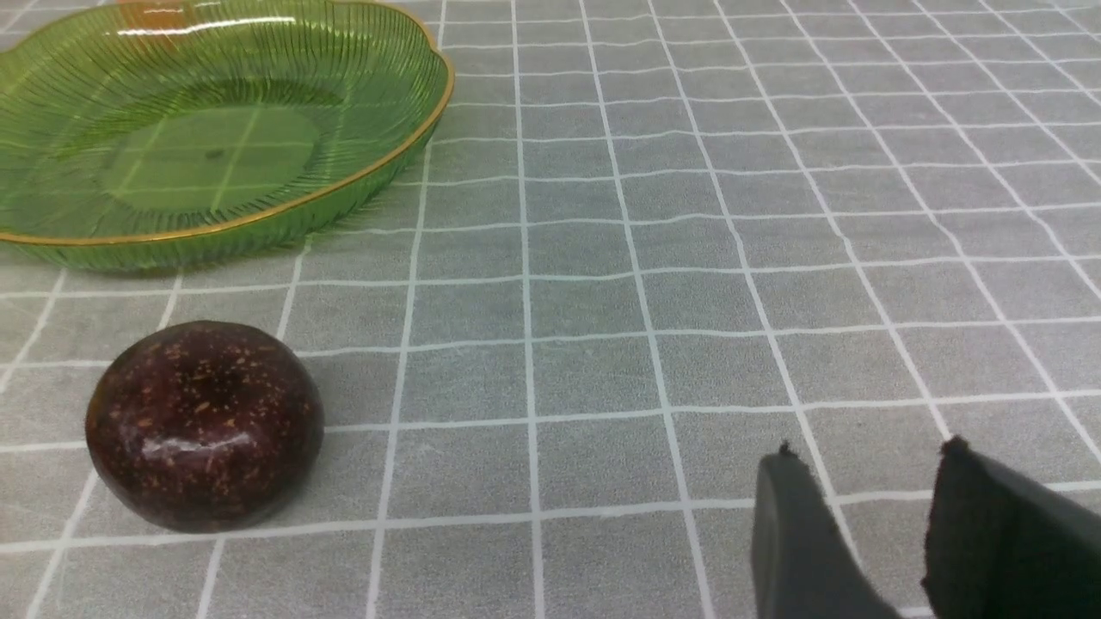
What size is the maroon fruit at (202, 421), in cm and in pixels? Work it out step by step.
Physical span ≈ 6.5 cm
Edges: (144, 338), (265, 511)
Span in the image = √((265 - 144)² + (511 - 338)²) = 211 px
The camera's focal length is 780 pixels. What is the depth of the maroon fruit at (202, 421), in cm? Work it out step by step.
Distance from the camera = focal length · physical span / span in the image = 780 · 6.5 / 211 = 24.0 cm
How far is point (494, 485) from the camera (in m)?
0.266
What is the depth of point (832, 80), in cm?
48.2
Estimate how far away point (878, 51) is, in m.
0.511
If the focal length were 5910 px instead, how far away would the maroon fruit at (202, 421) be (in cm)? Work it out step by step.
Distance from the camera = focal length · physical span / span in the image = 5910 · 6.5 / 211 = 182.1 cm
